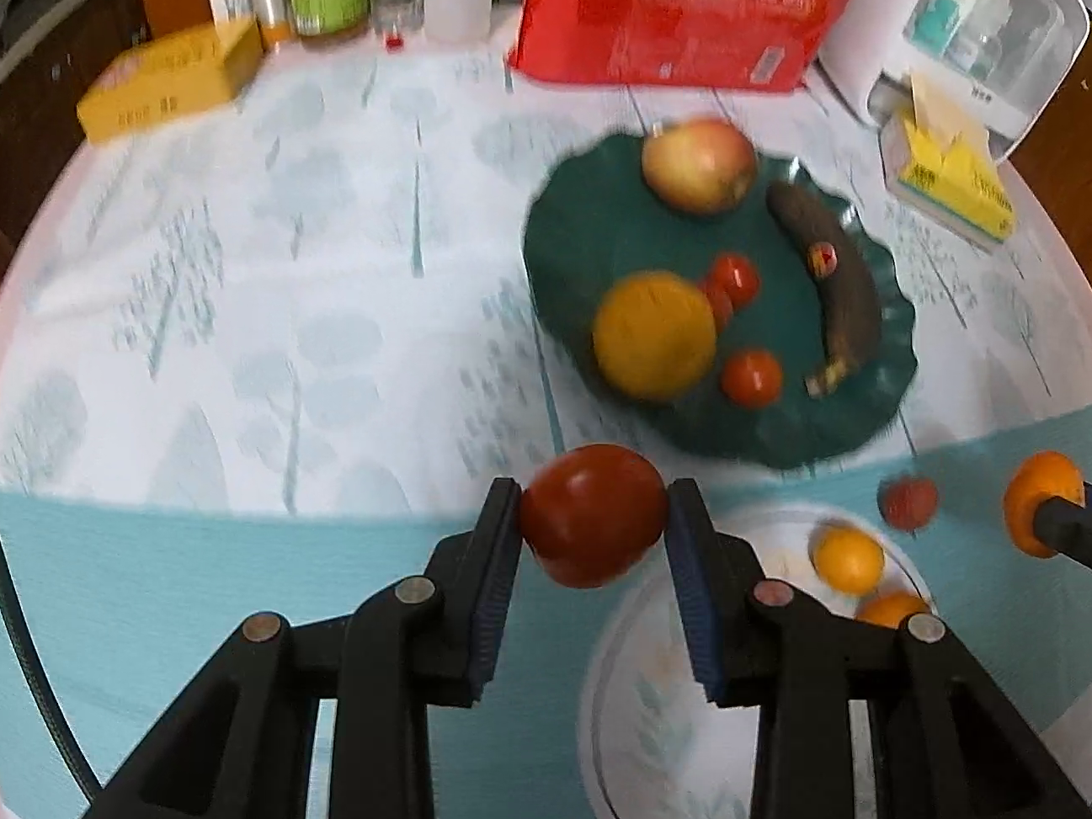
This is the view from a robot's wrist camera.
If this photo were printed as a transparency, would the dark banana at pixel 838,280 appear on the left or right when viewed face-up? Return JSON.
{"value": "right"}
Suppose the red tomato at pixel 593,524 and the yellow fruit at pixel 654,335 were shifted, keeping their distances from the camera, so it looked straight through both. Which would be in front, the yellow fruit at pixel 654,335 or the red tomato at pixel 593,524? Return JSON.
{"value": "the red tomato"}
If each had a box made to fit it snugly and you swapped their boxes, which would rattle around loosely, the red tomato at pixel 593,524 or the apple at pixel 700,165? Return JSON.
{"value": "the red tomato"}
